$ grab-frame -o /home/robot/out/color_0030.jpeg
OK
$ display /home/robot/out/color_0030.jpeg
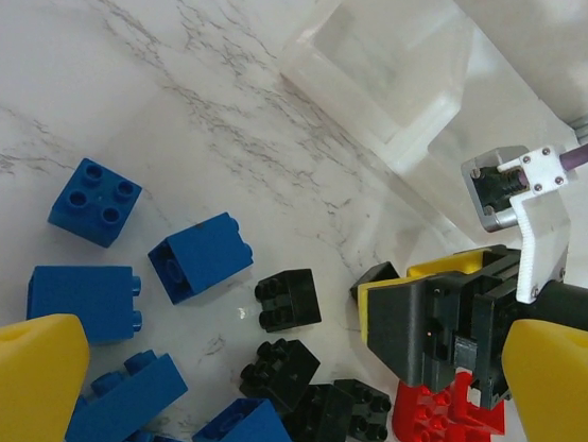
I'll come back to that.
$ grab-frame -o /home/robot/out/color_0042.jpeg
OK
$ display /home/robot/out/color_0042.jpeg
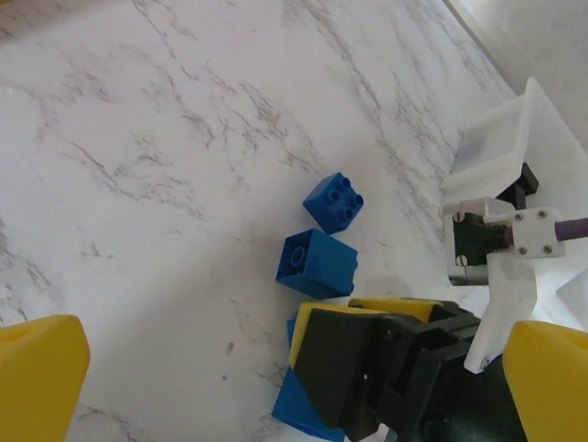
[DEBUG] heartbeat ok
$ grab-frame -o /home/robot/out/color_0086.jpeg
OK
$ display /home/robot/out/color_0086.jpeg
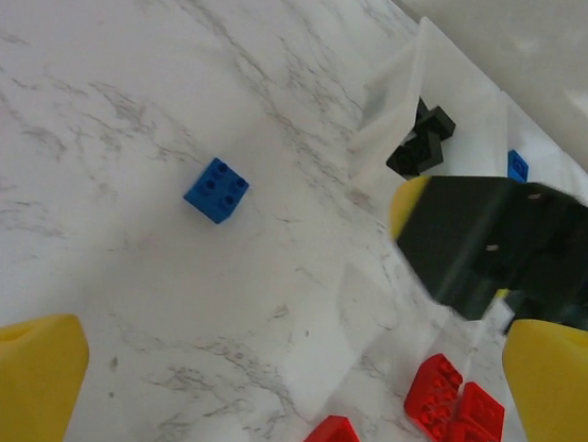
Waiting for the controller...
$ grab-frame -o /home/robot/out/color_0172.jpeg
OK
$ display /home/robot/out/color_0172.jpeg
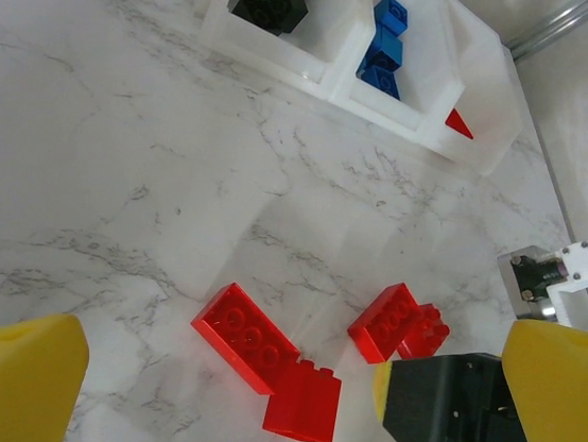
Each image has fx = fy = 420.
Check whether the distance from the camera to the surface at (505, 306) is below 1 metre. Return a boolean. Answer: true
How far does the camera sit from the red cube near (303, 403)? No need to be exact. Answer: Close to 0.25 metres.
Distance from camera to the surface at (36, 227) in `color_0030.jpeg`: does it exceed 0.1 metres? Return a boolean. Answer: true
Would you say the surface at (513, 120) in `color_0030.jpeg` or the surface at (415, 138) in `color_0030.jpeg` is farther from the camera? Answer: The more distant is the surface at (513, 120) in `color_0030.jpeg`.
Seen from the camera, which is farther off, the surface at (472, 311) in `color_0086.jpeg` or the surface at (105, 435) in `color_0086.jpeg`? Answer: The surface at (105, 435) in `color_0086.jpeg` is farther.
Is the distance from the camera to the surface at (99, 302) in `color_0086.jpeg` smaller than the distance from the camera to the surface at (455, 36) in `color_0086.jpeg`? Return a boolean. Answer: true
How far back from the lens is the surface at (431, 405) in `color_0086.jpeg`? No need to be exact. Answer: It's 0.33 metres away.
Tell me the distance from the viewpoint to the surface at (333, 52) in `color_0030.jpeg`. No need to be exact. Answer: 0.38 metres from the camera.
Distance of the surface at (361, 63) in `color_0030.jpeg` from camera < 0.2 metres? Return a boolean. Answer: false
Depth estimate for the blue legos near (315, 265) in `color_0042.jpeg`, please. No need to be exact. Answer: Around 0.25 metres.
